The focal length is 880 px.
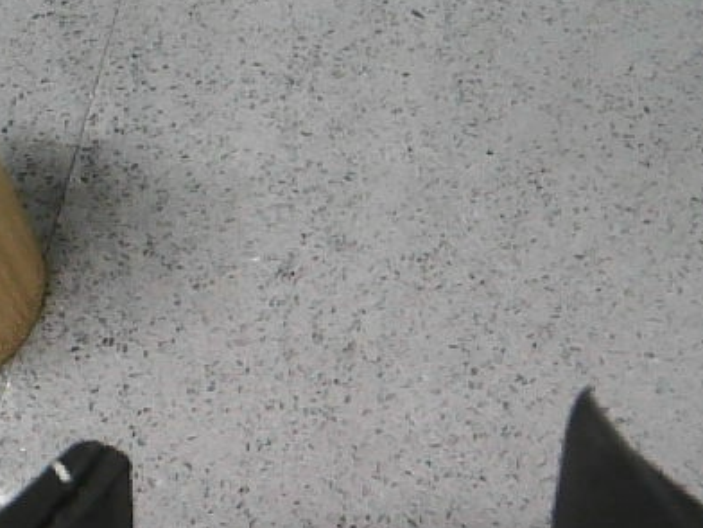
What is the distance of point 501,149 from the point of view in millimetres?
339

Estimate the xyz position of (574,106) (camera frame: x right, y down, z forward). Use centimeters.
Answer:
(8.8, -6.2, 35.1)

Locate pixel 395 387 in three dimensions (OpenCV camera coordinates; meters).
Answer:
(0.014, 0.040, 0.289)

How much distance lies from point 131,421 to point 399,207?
12.0 cm

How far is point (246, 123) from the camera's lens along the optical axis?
338 mm

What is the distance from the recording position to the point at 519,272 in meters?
0.313

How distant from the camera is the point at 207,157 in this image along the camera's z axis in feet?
1.080

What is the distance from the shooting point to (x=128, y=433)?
276mm

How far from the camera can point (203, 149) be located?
330mm

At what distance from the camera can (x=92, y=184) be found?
0.320m

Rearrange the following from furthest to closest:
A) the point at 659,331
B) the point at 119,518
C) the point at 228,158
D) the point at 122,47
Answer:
the point at 122,47
the point at 228,158
the point at 659,331
the point at 119,518

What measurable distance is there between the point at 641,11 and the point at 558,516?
0.313 m

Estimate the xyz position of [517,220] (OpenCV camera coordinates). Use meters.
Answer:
(0.060, -0.016, 0.323)

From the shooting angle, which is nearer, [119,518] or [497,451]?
[119,518]

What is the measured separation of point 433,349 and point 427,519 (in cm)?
5.6

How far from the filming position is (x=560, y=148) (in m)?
0.341

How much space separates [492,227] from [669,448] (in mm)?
94

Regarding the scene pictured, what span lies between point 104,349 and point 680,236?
0.206m

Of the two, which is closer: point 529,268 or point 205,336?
point 205,336

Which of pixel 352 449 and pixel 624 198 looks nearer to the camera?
pixel 352 449

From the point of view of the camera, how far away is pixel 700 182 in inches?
13.23

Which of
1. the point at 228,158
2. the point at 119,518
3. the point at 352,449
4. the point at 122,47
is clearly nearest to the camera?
the point at 119,518

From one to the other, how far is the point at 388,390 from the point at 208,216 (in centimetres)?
9.1
